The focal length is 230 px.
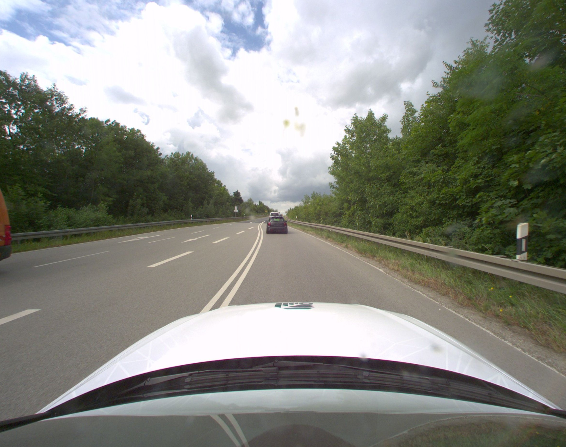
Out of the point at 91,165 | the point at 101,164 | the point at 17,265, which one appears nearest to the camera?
the point at 17,265

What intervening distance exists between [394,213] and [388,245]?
2.32 meters

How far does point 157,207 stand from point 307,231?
2035 centimetres

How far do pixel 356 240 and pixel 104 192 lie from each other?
24063 millimetres

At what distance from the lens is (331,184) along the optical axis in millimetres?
18761

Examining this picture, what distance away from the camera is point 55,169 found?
19.7 m

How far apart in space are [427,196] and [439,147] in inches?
93.5

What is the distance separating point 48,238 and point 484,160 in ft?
46.1

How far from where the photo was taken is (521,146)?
17.7 ft

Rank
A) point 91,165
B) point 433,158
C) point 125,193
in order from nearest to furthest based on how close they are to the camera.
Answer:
point 433,158 < point 91,165 < point 125,193

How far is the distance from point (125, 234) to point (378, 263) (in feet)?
58.7

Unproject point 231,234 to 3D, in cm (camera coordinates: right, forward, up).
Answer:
(-387, 1802, -84)

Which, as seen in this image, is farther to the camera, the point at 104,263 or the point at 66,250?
the point at 66,250

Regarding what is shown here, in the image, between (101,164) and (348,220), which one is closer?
(348,220)

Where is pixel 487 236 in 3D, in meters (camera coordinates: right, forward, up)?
(6.14, 6.82, -0.37)

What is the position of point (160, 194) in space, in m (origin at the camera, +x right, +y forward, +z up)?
(-15.52, 30.27, 3.74)

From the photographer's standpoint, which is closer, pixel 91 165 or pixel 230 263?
pixel 230 263

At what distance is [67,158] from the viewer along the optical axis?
20.0 m

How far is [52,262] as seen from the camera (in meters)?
8.64

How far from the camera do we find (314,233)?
18.0 metres

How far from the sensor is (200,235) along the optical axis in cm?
1782

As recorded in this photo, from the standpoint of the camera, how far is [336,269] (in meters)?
6.48

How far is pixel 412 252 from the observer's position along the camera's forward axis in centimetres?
710
